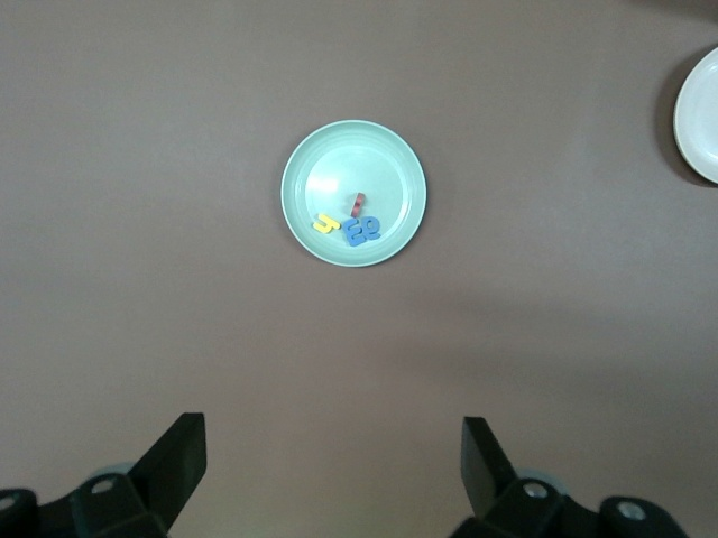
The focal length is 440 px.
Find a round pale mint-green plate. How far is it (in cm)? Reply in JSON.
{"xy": [350, 157], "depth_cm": 61.1}
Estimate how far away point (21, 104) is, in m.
0.605
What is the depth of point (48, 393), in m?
0.657
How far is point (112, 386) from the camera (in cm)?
65.6
